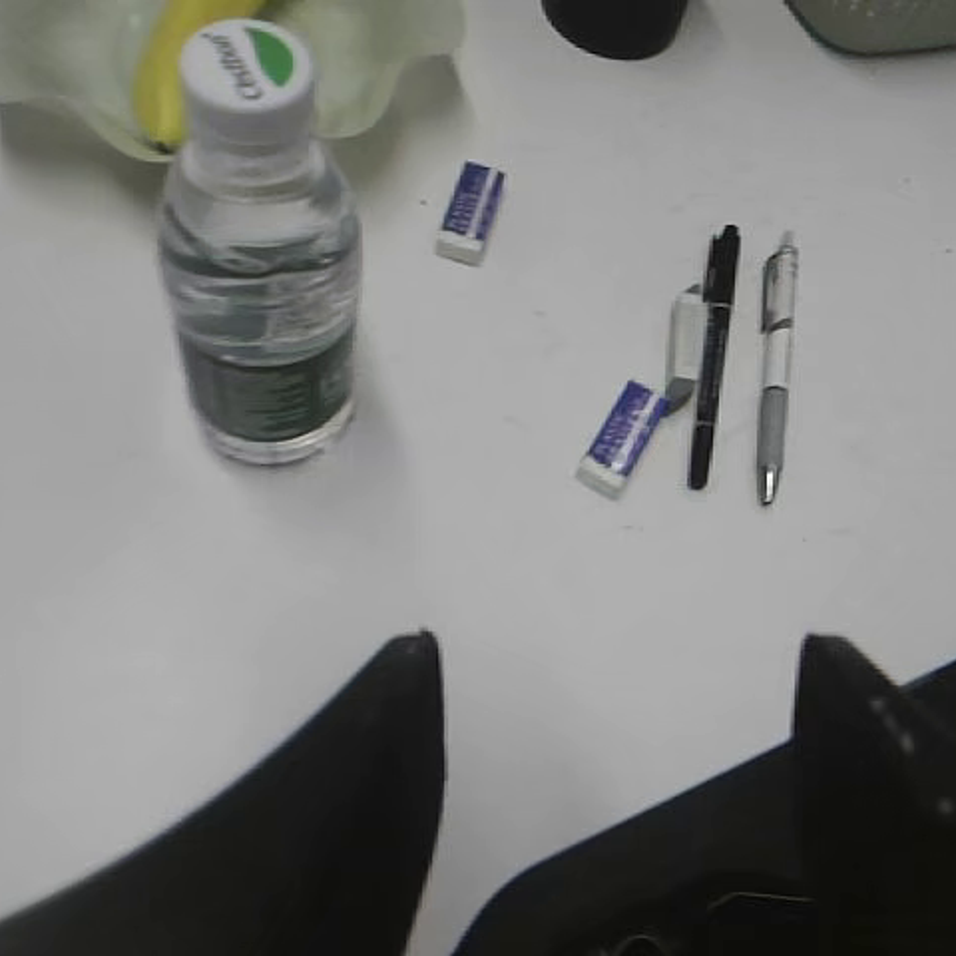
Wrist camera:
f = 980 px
> Tell me which way, left or right, the TCP should go for the black pen near (725, 247). Answer in a sentence.
Relative to the end effector, the black pen near (725, 247) falls on the right.
> Which way is the silver pen near (783, 263) from the fingertips, left or right, and how far? Answer in a sentence.
For the fingers to line up with the silver pen near (783, 263), the hand should shift 3.4 in to the right.
> Approach-axis distance from fingertips to the white cap, please. Answer in a sentence.
The white cap lies ahead of the gripper tips, along the gripper axis, by 5.8 in.
